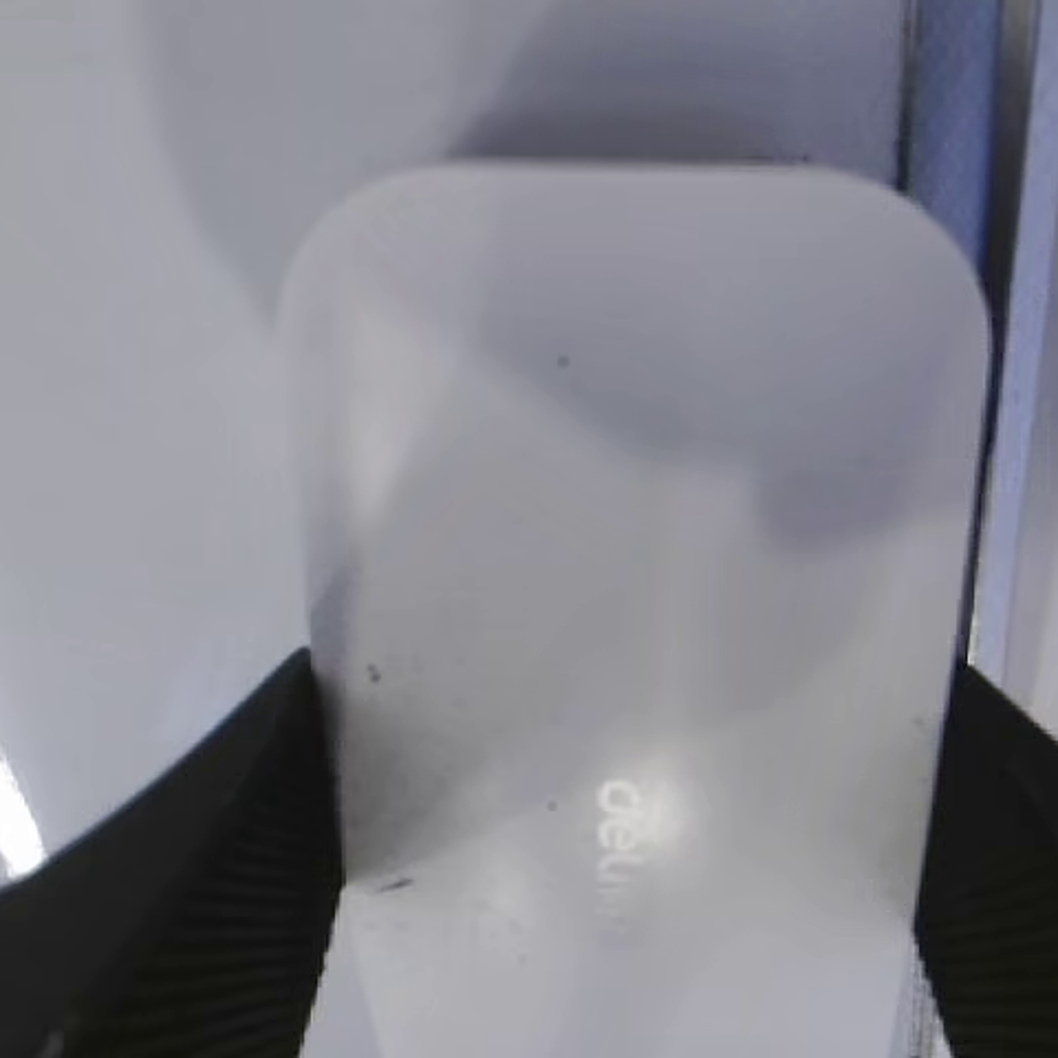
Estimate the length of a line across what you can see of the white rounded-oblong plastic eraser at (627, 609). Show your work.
Physical span ≈ 6.2 cm
Endpoints: (314, 609), (959, 609)
Span in the image = 959 − 314 = 645 px
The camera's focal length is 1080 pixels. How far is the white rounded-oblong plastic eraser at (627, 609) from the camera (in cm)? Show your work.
Distance = focal length × physical span / span in the image = 1080 × 6.2 / 645 = 10.4 cm
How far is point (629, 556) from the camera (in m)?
0.10
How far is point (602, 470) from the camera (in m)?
0.10
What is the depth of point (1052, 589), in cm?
16.5
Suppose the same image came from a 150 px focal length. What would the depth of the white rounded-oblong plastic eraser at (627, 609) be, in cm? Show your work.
Distance = focal length × physical span / span in the image = 150 × 6.2 / 645 = 1.4 cm
